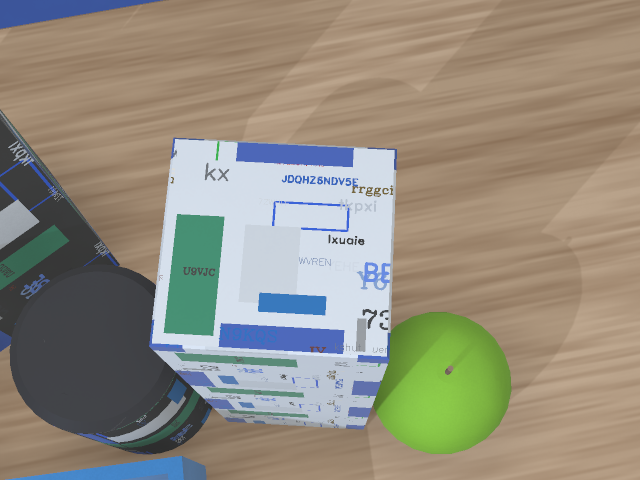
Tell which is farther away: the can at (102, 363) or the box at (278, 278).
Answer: the can
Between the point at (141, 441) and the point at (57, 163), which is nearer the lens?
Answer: the point at (141, 441)
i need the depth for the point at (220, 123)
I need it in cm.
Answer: 50 centimeters
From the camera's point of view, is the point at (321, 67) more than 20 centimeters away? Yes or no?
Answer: yes
